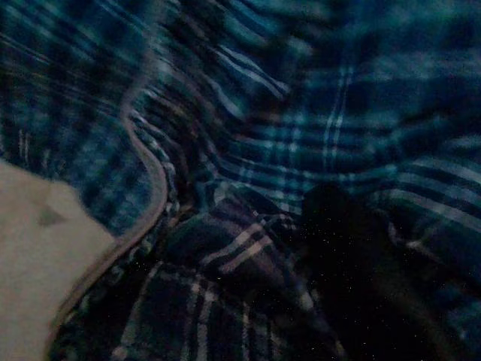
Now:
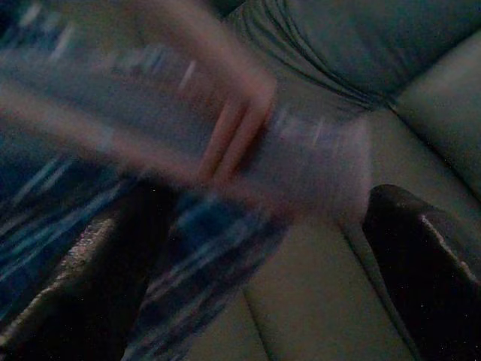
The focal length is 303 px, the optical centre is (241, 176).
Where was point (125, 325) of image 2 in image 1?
on the gripper
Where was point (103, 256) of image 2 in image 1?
on the gripper
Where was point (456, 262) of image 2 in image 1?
on the gripper
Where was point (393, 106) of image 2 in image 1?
out of view
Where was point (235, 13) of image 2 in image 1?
out of view
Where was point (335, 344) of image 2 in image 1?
out of view
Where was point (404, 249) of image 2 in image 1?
on the gripper
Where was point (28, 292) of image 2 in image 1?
on the gripper
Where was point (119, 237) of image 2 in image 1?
on the gripper
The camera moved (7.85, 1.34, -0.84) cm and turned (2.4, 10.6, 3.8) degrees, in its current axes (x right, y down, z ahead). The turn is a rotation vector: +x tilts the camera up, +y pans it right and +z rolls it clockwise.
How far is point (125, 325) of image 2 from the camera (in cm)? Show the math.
Match in image 1: it moves with the camera, so can't triangulate
Estimated depth ≈ 7.0 cm
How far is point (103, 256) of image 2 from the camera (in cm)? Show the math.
Match in image 1: it moves with the camera, so can't triangulate
Estimated depth ≈ 6.1 cm
